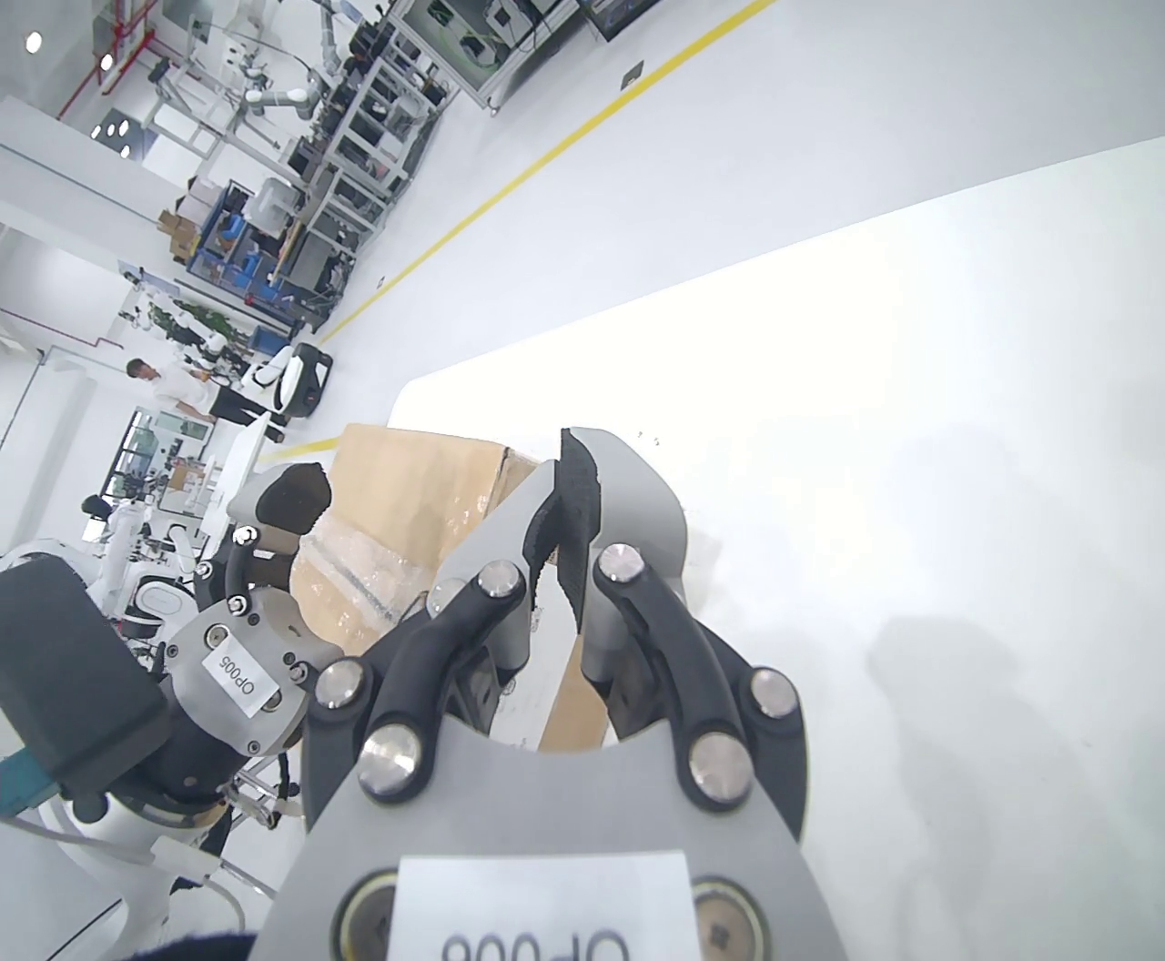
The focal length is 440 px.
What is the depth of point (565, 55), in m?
2.453
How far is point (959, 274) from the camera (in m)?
0.237
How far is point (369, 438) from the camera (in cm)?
39.2
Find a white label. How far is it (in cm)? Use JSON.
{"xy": [604, 905], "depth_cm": 4.8}
